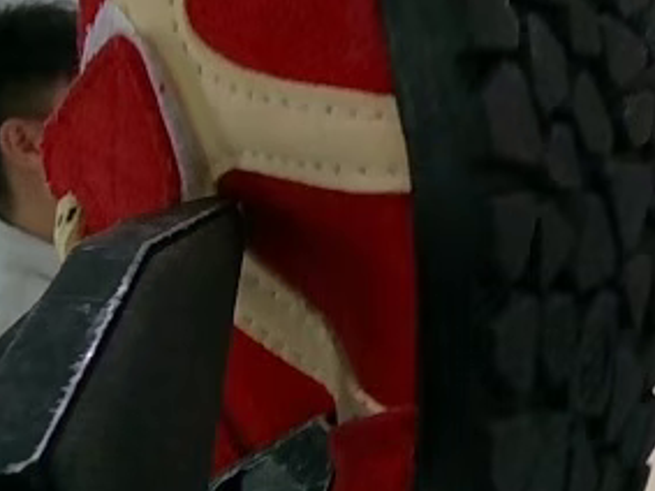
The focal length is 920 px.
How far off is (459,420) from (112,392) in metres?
0.042

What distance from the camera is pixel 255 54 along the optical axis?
0.346 feet

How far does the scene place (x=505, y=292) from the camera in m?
0.097

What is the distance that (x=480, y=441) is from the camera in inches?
3.81

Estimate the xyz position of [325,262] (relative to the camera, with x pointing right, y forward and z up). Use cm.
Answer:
(0.0, 10.7, -0.2)

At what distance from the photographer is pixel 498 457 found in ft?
0.317

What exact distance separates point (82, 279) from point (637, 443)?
0.272 feet

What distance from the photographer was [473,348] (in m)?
0.096

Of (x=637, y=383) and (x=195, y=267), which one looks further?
(x=637, y=383)

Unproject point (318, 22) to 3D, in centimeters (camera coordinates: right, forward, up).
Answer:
(-0.1, 9.9, 2.4)

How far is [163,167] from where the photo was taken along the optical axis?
11.8 centimetres

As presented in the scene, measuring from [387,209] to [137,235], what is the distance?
1.09 inches

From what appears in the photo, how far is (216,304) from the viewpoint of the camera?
9.0 centimetres

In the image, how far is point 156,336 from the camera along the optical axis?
0.076m

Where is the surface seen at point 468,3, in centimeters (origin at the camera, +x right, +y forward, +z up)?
(1.4, 9.2, 2.5)

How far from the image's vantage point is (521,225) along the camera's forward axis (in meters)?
0.096

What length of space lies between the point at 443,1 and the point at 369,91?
0.012m

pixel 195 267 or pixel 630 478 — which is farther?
pixel 630 478

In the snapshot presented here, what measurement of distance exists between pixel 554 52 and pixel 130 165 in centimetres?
5.7
